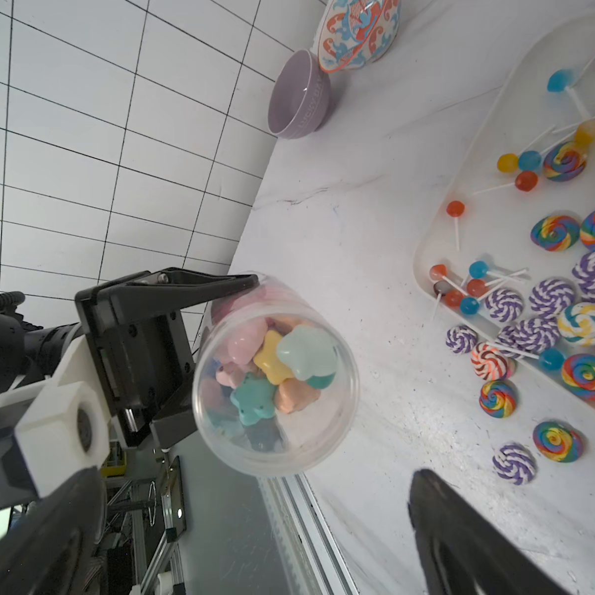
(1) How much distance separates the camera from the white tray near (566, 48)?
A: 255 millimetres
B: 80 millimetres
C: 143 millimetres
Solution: A
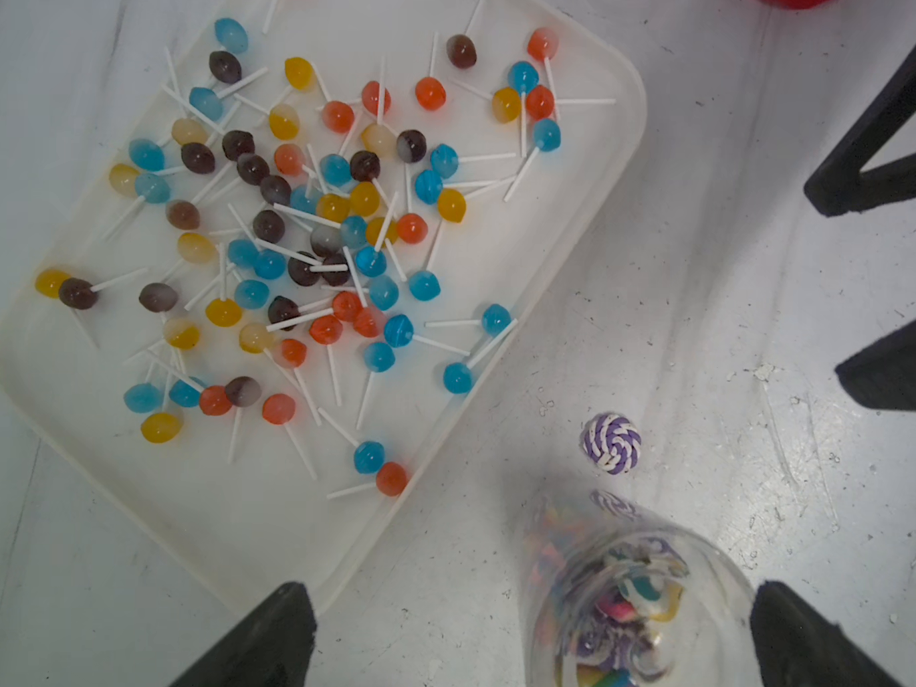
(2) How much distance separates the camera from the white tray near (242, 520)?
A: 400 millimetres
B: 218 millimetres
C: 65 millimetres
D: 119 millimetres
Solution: B
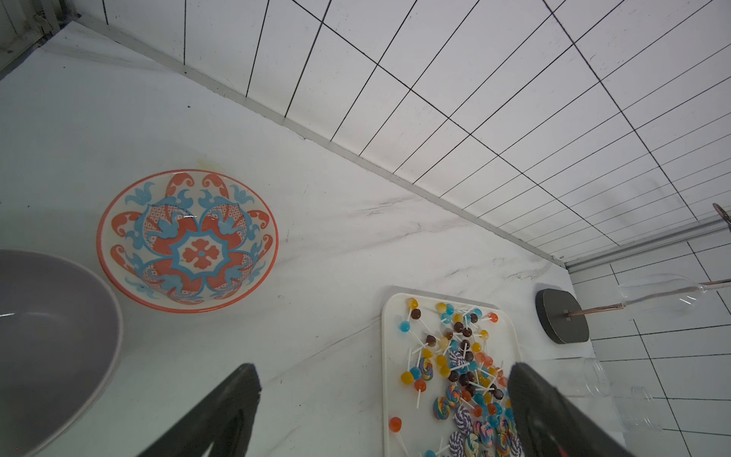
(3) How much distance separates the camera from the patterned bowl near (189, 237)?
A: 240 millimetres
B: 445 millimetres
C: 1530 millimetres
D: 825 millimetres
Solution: A
